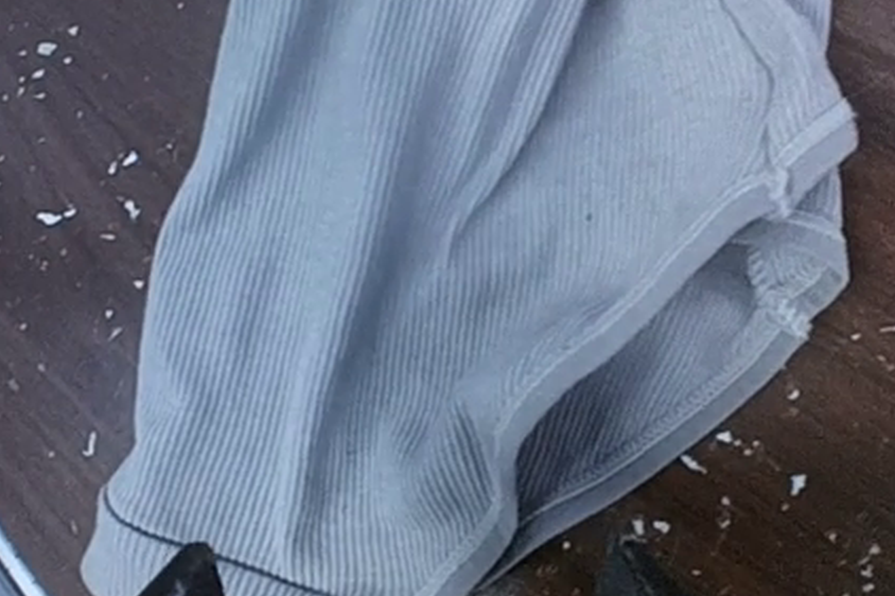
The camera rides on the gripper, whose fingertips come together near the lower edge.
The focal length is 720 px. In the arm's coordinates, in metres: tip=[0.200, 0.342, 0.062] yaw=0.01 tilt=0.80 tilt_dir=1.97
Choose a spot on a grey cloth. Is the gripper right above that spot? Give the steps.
Grey cloth: pixel (503, 225)
Spot straight below the gripper: (489, 535)
Error right in the picture ≈ 0.005 m
Error up in the picture ≈ 0.064 m
Picture right, in the arm's axes = (cos(yaw), sin(yaw)) = (cos(0.01), sin(0.01)) = (1.000, 0.010)
Picture up, in the arm's axes = (-sin(yaw), cos(yaw)) = (-0.010, 1.000)
Move = error right × picture right + error up × picture up = 0.005 × (1.000, 0.010) + 0.064 × (-0.010, 1.000) = (0.004, 0.064) m
Target = tip + move = (0.200, 0.342) + (0.004, 0.064) = (0.204, 0.406) m
Distance to move = √(0.004² + 0.064²) = 0.064 m
Lined up (within 0.02 m)? 0.064 ≥ 0.02, so no
